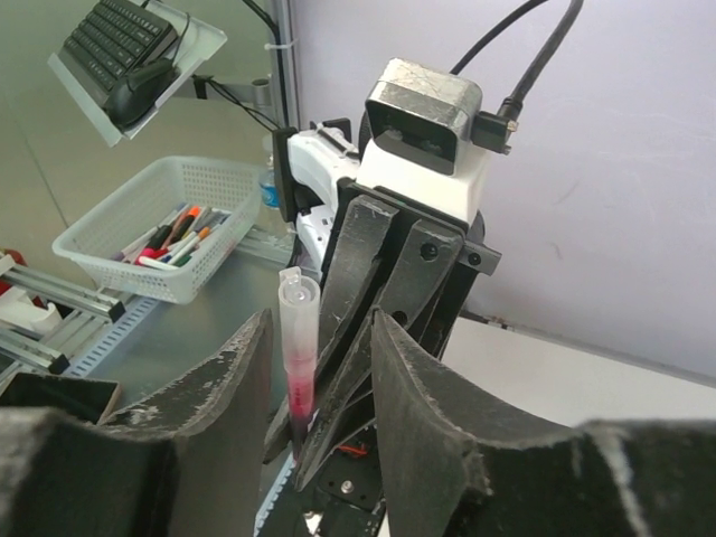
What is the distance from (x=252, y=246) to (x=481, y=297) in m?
0.423

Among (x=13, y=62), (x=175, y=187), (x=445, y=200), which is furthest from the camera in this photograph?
(x=13, y=62)

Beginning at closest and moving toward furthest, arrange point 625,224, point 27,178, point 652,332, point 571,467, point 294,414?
point 571,467 < point 294,414 < point 625,224 < point 652,332 < point 27,178

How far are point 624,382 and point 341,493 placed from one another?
0.424 metres

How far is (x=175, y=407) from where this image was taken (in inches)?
3.02

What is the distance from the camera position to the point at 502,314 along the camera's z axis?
2.728 ft

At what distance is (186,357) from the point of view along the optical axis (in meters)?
0.716

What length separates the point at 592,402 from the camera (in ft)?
2.177

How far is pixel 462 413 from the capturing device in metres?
0.077

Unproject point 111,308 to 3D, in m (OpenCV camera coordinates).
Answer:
(-0.406, 0.065, 0.766)

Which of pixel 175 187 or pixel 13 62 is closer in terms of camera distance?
pixel 175 187

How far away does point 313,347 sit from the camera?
15.0cm

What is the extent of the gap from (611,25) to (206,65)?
54.2 cm

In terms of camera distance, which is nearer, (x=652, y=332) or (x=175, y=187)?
(x=652, y=332)

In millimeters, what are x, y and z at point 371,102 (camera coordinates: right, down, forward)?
(5, -67, 194)

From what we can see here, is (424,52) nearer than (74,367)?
Yes

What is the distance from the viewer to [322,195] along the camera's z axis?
0.486 meters

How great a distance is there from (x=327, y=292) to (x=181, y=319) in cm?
62.7

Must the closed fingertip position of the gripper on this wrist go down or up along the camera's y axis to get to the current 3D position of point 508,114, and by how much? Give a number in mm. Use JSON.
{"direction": "up", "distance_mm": 78}

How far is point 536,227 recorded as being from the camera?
71.2cm

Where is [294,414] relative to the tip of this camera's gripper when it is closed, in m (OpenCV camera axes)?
(-0.013, 0.039, 0.034)

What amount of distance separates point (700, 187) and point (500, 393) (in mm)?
351

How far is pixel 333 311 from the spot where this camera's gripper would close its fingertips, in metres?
0.066

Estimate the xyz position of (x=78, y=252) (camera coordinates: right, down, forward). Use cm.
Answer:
(-47.9, -2.8, 79.5)

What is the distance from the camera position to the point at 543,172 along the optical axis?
660mm

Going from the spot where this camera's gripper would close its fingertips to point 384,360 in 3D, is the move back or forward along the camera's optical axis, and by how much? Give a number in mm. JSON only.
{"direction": "back", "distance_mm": 36}

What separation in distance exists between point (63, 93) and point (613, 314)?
1245mm
